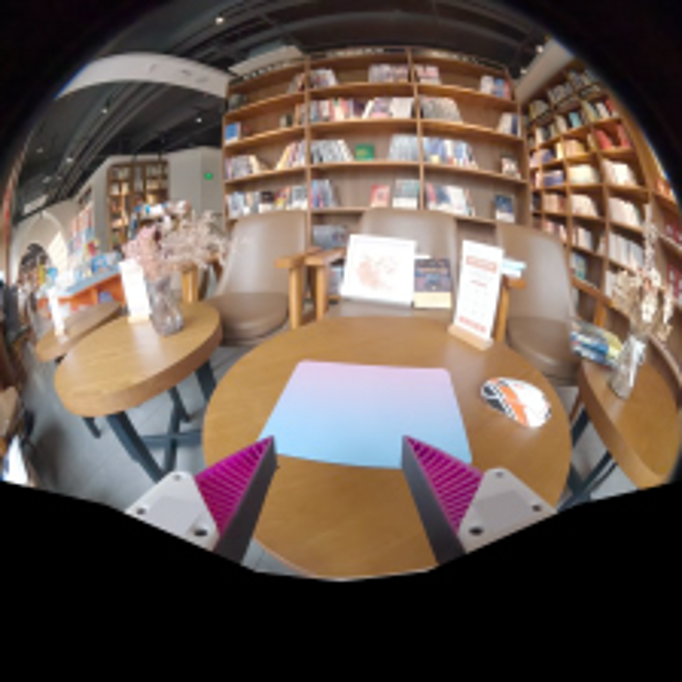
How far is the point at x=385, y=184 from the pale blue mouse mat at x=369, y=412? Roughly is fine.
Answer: I'd say 209 centimetres.
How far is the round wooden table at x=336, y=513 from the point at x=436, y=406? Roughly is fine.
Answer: I'd say 21 centimetres.
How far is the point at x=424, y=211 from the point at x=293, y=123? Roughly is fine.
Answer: I'd say 150 centimetres.
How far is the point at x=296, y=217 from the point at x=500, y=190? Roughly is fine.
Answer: I'd say 168 centimetres.
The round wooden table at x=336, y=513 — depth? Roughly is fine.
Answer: Its depth is about 23 centimetres.
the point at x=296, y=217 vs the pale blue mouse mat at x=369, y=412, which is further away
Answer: The point at x=296, y=217 is further.
